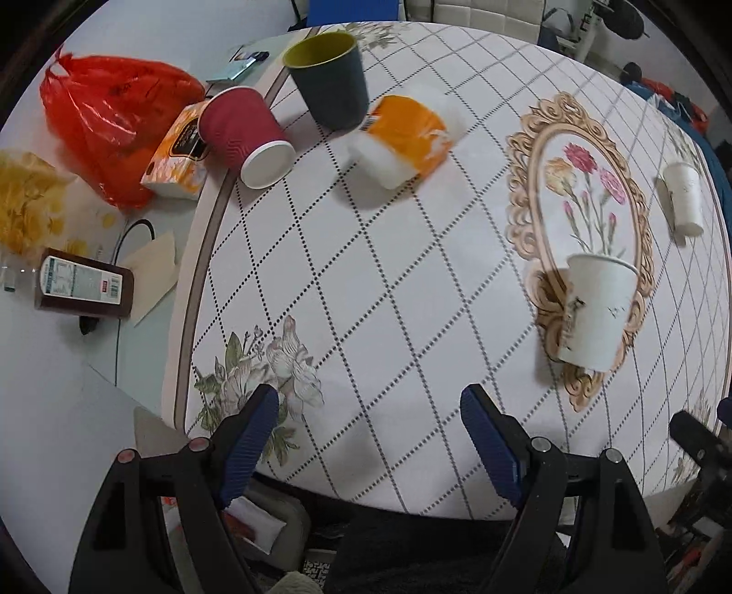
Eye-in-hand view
orange tissue box visible: Yes
the red ribbed cup observed depth: 21.4 centimeters
orange-and-white cup (x, y): (403,137)
